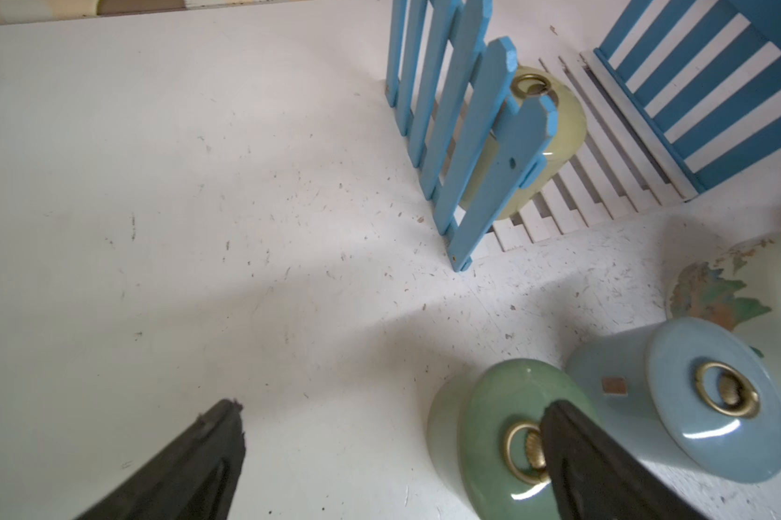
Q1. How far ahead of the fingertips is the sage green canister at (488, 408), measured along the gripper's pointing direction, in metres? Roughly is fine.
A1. Approx. 0.04 metres

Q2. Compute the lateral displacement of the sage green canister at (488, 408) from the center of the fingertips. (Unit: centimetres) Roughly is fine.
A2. 5 centimetres right

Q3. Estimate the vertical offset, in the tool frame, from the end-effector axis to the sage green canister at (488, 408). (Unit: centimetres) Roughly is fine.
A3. 5 centimetres down

